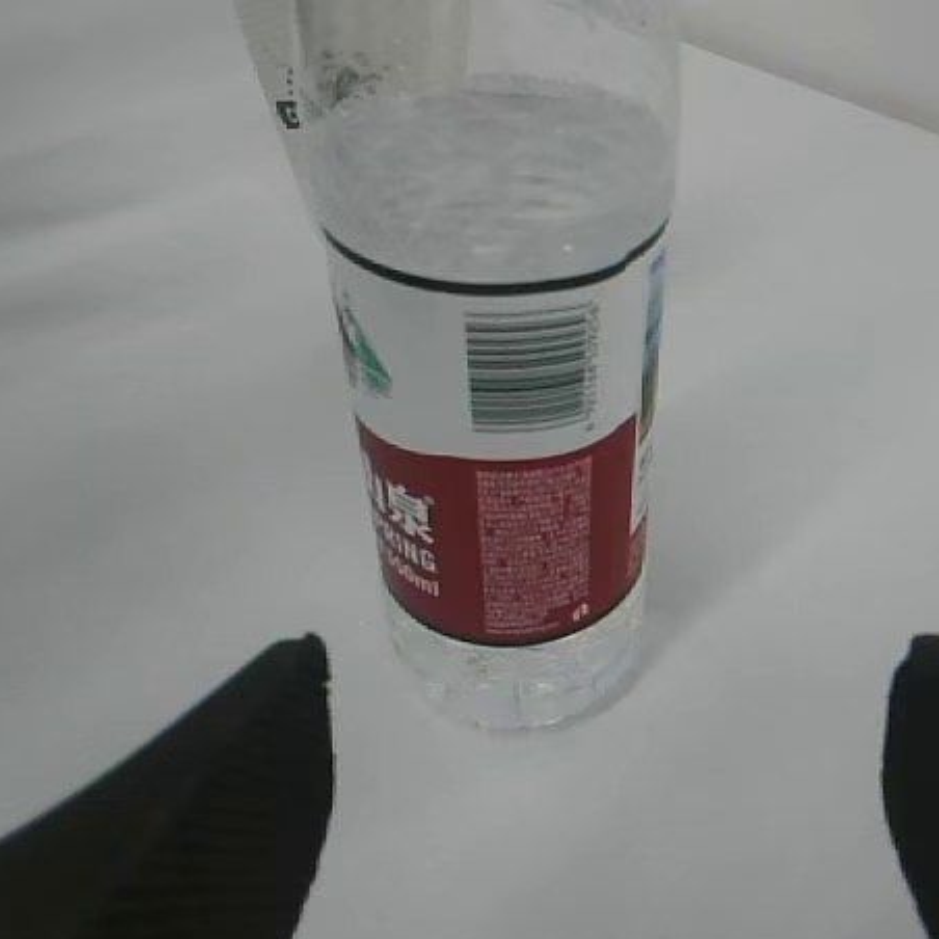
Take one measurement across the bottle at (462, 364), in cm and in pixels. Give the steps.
Real size ≈ 5.8 cm
Edges: (347, 364), (657, 364)
Size in pixels = 657 - 347 = 310 px
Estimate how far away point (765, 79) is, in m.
0.57
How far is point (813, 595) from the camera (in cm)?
28.1
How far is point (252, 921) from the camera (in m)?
0.09
